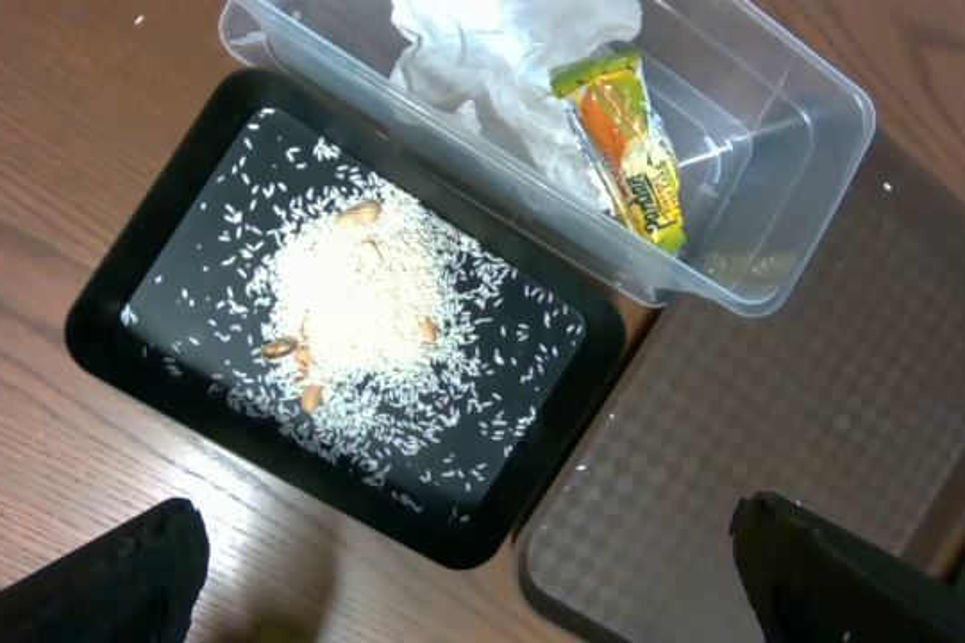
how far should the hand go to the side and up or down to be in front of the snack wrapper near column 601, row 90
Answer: right: 7.8cm, up: 4.6cm
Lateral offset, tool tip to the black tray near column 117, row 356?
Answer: left: 20.0cm
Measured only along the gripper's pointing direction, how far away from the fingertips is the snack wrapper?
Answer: 28.3cm
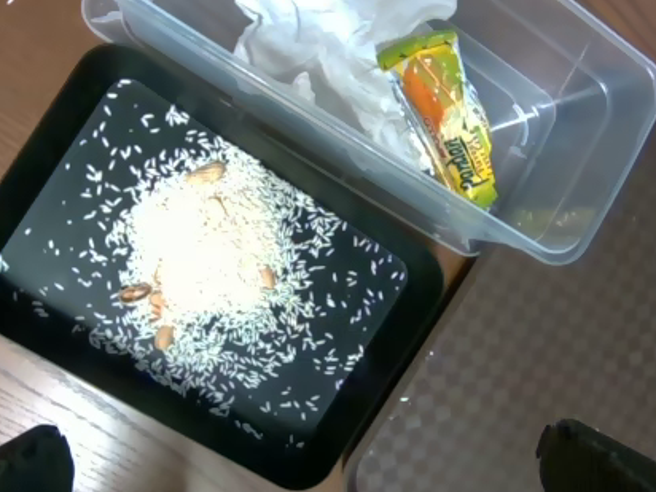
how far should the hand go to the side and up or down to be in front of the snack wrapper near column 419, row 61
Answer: right: 7.6cm, up: 4.6cm
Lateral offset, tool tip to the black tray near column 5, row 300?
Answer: left: 19.3cm
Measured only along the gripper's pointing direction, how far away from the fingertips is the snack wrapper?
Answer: 28.3cm
